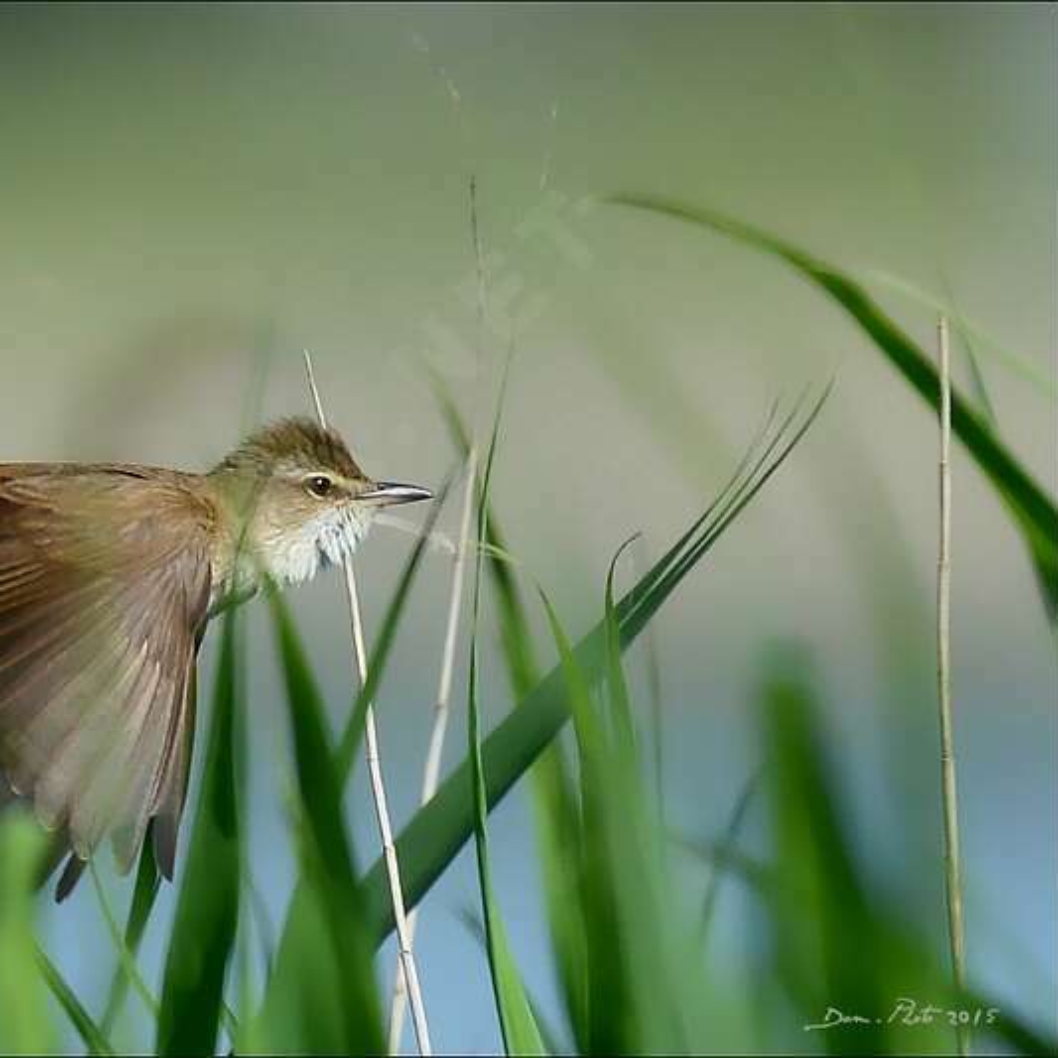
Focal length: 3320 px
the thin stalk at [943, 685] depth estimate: 0.675 metres.
